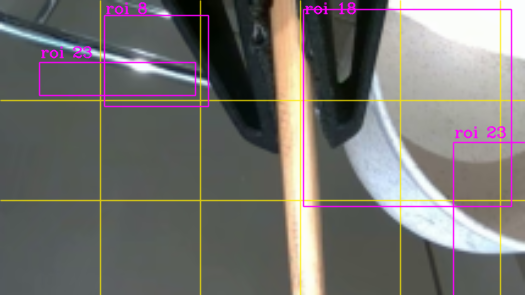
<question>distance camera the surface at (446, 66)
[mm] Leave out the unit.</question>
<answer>231</answer>
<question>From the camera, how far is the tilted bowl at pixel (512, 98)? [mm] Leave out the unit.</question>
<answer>231</answer>
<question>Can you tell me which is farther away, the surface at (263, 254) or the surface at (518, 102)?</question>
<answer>surface at (263, 254)</answer>
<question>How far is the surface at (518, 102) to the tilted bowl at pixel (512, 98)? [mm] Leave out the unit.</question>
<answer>3</answer>
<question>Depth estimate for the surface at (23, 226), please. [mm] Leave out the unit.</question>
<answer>264</answer>
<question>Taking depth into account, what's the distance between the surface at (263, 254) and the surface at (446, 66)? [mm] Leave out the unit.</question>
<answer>133</answer>
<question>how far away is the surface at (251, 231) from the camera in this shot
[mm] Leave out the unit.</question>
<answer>301</answer>
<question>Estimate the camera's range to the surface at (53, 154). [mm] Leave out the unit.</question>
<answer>297</answer>
